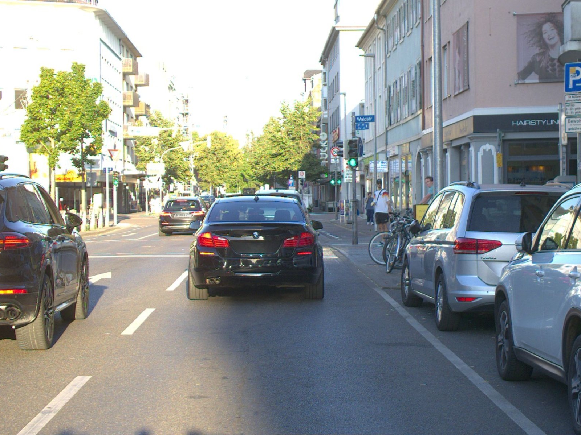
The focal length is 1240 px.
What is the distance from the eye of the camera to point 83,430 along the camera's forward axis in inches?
314

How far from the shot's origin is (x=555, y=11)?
123ft

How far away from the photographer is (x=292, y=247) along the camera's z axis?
16.1m

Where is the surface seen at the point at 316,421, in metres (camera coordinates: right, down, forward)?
(0.17, 1.37, 8.40)

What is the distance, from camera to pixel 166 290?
62.8 feet

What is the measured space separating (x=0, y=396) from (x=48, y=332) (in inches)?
86.0

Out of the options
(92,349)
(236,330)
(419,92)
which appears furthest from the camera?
(419,92)

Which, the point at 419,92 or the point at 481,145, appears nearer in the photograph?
the point at 481,145

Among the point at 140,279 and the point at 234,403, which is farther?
the point at 140,279

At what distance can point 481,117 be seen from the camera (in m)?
39.1

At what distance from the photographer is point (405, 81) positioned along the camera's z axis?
6193 cm

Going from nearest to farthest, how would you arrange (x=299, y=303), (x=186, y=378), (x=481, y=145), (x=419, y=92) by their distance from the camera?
(x=186, y=378), (x=299, y=303), (x=481, y=145), (x=419, y=92)

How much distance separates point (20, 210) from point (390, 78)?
196 ft

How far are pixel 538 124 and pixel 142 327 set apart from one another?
2564cm

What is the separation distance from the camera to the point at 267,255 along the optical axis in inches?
636

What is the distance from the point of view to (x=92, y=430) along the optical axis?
26.3 feet

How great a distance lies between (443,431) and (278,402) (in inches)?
57.9

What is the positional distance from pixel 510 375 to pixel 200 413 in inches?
107

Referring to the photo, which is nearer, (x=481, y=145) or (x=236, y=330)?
(x=236, y=330)

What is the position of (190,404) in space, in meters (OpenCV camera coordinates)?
(-0.73, 1.34, 9.02)

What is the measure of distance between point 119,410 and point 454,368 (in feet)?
11.3

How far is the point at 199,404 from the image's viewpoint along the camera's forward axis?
29.7 ft

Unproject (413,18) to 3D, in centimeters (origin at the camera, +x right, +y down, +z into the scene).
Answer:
(581, -937, 5890)
